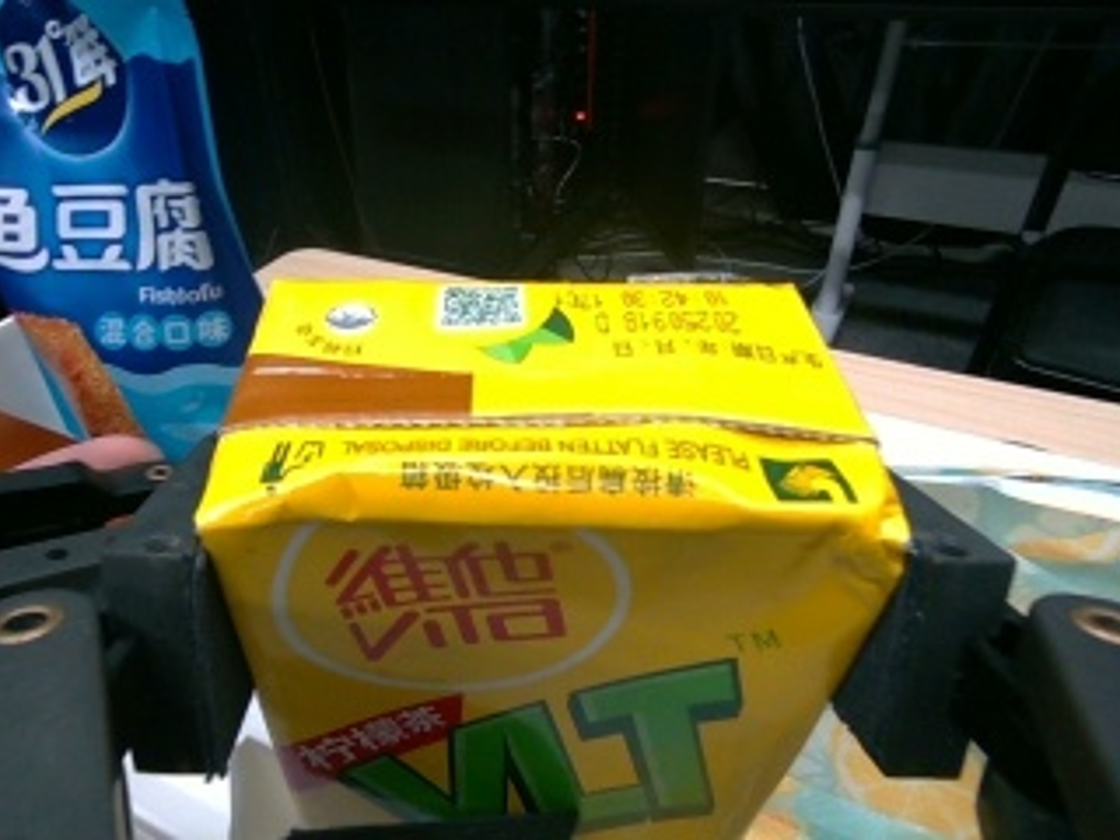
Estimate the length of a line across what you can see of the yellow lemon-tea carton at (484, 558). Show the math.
Actual size ≈ 6.3 cm
Edge pixels: (211, 555), (904, 564)
Size in pixels = √((904 − 211)² + (564 − 555)²) = 693 px
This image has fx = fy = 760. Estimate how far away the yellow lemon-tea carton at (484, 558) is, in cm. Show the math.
Distance from the camera = focal length × actual size ÷ size in pixels = 760 × 6.3 ÷ 693 = 6.9 cm
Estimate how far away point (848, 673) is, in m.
0.08
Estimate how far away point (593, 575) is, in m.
0.07
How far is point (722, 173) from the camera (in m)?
2.09
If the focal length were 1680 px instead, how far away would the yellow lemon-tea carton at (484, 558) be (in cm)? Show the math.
Distance from the camera = focal length × actual size ÷ size in pixels = 1680 × 6.3 ÷ 693 = 15.3 cm
